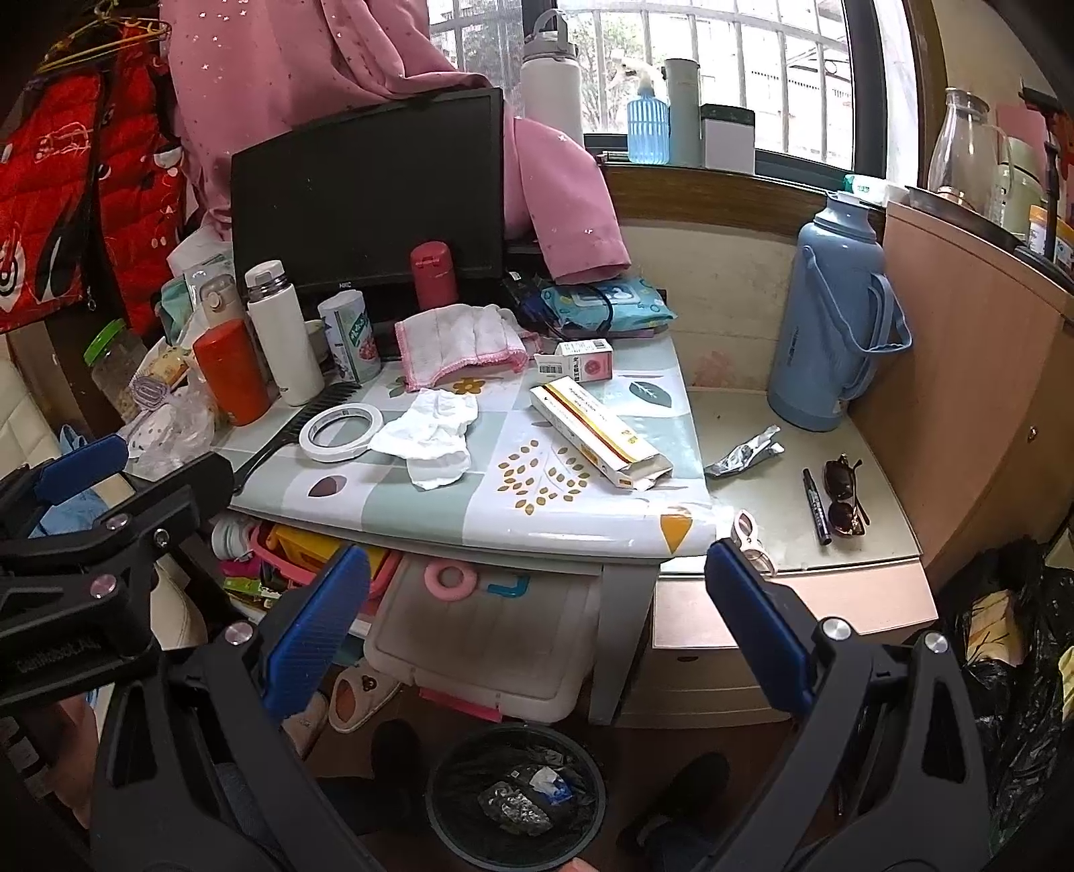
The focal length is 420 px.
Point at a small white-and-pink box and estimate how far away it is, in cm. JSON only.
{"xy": [580, 358], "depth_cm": 47.7}
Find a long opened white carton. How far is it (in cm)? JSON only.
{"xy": [597, 432], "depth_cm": 38.0}
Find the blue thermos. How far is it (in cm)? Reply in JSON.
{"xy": [836, 314], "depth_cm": 43.1}
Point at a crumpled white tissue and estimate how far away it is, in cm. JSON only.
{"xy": [433, 437], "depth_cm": 39.6}
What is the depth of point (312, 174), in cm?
50.0
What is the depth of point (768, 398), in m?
0.659
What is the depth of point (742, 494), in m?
0.504
